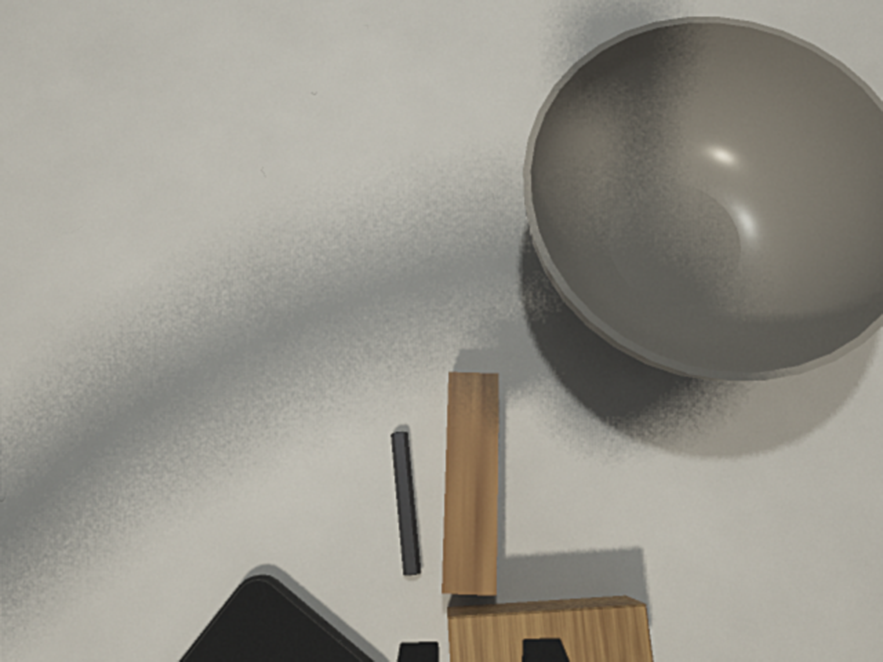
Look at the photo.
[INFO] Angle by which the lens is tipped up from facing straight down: 15°
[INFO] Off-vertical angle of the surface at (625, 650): 90°
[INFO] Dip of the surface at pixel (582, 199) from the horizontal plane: 40°
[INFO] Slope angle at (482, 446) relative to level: 0°
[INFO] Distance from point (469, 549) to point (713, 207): 19.5 cm
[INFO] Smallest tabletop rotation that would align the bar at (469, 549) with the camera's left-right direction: 88°
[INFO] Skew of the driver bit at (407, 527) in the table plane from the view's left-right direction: 84°
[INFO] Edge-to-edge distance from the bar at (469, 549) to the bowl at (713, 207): 4.0 cm
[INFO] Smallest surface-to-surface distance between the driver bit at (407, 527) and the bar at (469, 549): 0.9 cm
